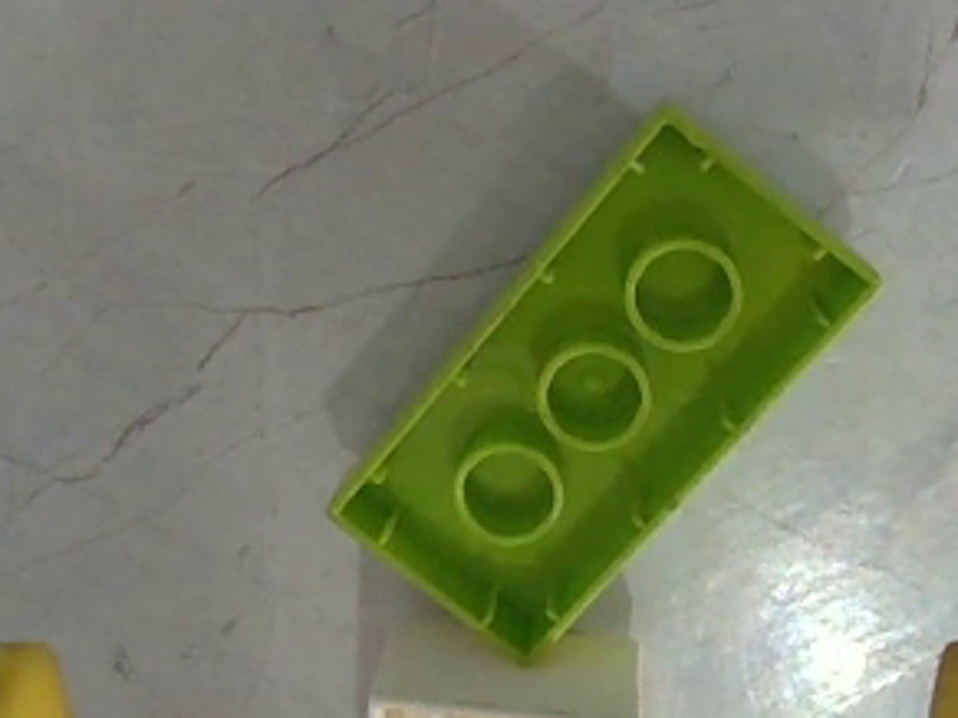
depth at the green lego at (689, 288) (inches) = 6
